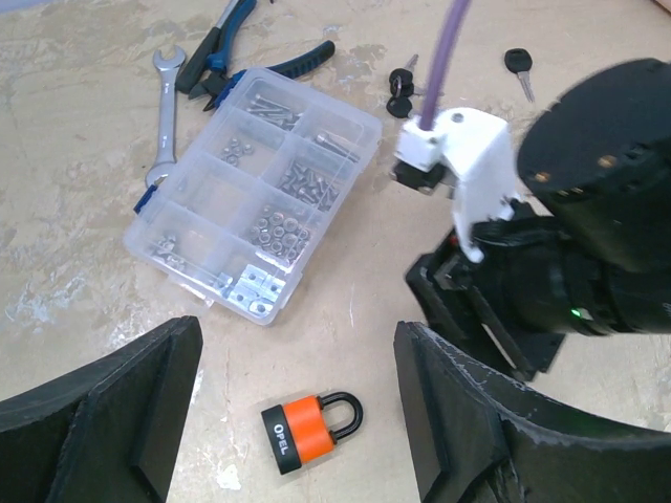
Calling sorted(objects, key=lambda o: o.y) on pixel coordinates with y pointing down, which is first, the orange padlock or the key at pixel (518, 60)?
Answer:
the key
If only the key at pixel (518, 60) can be moved, which way, right or left, should it go in the camera image to line up with the gripper?
Answer:
left
In the camera image, which way does the gripper travel when it goes straight from the orange padlock over to the key at pixel (518, 60): left or right?
Answer:
right
